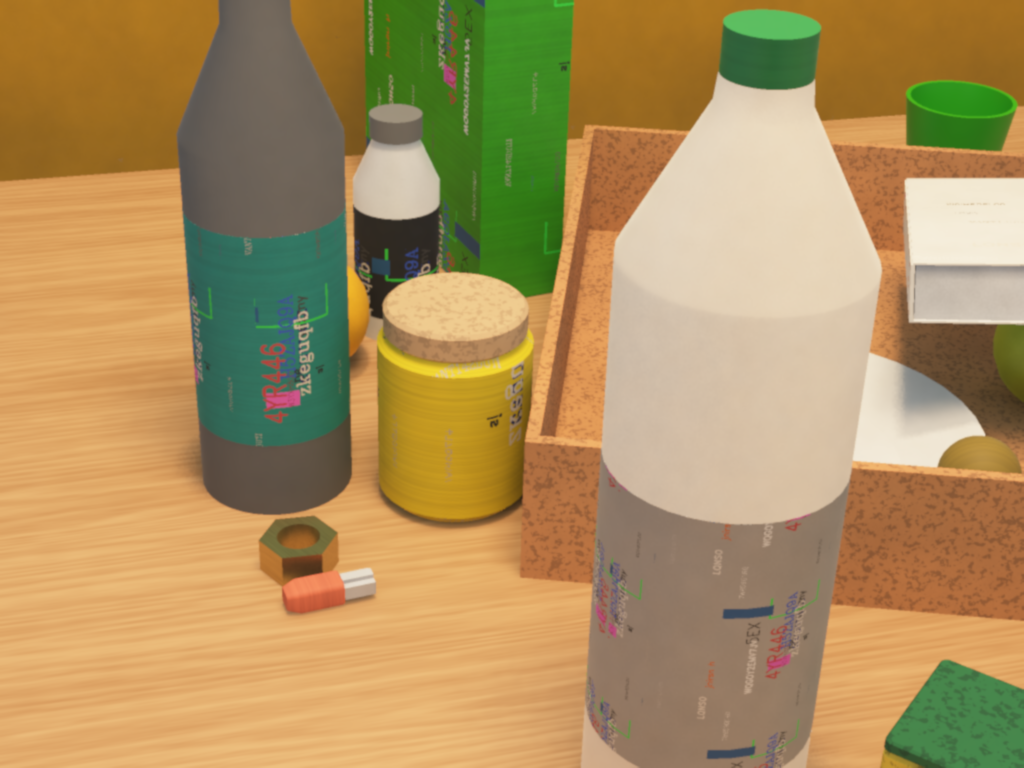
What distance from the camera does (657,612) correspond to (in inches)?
22.74

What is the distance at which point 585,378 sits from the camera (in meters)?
0.943

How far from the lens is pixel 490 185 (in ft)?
3.235

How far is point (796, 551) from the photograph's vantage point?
0.563 metres

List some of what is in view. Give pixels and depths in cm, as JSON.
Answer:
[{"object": "bottle", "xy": [729, 425], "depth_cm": 53.3}]

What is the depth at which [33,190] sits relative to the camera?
3.803ft

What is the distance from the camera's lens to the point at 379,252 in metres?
0.952

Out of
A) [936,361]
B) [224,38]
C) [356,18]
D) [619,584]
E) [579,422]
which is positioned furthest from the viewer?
[356,18]

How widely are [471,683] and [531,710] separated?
0.031m

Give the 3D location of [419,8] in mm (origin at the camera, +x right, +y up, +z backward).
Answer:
(-57, 230, -1018)

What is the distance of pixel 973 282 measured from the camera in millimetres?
831

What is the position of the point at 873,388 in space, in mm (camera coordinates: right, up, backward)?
(199, -2, -917)

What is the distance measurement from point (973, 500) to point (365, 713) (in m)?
0.282

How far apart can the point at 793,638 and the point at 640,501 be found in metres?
0.077

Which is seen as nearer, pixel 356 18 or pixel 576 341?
pixel 576 341

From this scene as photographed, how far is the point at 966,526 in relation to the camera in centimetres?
74.2

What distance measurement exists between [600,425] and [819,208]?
393 millimetres

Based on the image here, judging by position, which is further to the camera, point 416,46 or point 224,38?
point 416,46
